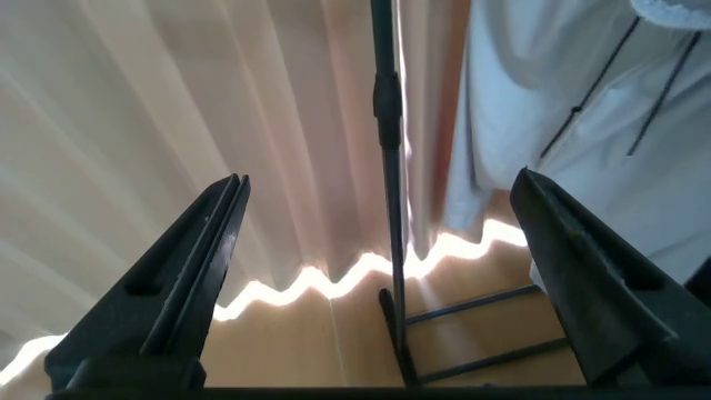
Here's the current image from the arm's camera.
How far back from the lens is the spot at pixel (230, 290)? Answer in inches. ~43 inches
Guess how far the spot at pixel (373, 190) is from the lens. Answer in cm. ~92 centimeters
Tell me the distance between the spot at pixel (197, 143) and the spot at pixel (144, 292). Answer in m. ~0.64 meters
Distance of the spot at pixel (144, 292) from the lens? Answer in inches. ~5 inches
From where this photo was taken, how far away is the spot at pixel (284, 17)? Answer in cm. ~58 centimeters
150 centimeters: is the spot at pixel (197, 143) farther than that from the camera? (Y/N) N
